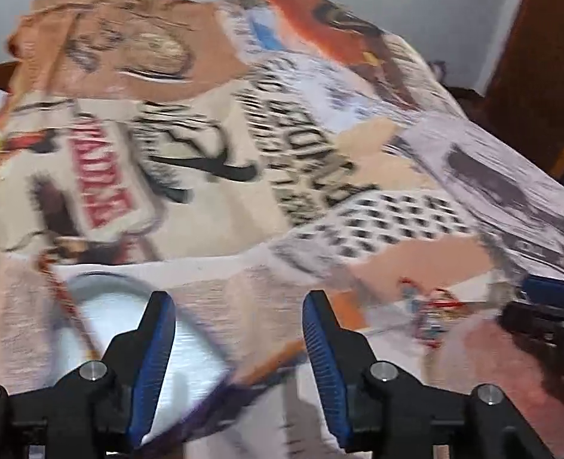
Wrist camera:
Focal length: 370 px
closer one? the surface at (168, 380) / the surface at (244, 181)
surface at (168, 380)
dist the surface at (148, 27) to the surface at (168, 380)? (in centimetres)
58.0
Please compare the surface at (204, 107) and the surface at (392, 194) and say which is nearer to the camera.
surface at (392, 194)
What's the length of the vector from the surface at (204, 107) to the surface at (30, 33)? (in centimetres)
32.7
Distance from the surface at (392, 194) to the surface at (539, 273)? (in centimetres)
14.2
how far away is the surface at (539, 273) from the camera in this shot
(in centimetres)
24.1
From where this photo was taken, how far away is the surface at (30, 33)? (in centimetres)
40.6
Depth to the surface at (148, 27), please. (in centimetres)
52.6
